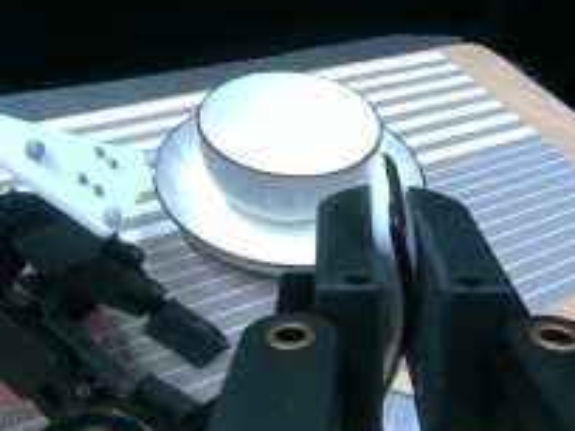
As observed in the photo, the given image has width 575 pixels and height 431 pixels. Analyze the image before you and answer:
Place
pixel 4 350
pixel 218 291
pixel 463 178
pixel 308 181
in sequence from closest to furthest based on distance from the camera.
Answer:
pixel 4 350 → pixel 308 181 → pixel 218 291 → pixel 463 178

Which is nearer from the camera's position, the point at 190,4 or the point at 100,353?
the point at 100,353

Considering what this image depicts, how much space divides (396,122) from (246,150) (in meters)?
0.163

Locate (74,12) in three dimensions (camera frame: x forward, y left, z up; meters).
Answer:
(1.246, 0.422, 0.405)

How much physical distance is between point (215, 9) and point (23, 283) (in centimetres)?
120.6

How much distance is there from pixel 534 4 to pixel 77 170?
1.542 metres

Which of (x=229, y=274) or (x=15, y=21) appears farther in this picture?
(x=15, y=21)

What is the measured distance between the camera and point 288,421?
0.186 ft

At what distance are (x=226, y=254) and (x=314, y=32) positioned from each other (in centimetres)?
123.9

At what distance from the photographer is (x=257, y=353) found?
0.220 feet

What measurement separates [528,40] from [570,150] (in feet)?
4.014

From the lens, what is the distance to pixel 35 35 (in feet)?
4.087

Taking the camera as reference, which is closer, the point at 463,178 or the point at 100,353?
the point at 100,353

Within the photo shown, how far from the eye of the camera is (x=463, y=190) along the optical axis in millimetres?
457

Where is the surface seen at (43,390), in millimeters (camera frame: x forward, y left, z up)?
(248, 96, -69)

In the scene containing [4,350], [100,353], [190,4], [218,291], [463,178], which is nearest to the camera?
[4,350]

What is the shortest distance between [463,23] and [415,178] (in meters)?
1.405

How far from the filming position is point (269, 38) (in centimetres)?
146.3

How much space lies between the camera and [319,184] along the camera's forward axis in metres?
0.347

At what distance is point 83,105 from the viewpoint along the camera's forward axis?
1.464 metres

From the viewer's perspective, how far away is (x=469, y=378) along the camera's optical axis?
76 mm

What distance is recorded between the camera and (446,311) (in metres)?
0.074

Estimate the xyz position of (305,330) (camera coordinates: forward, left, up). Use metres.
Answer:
(0.071, -0.002, -0.013)
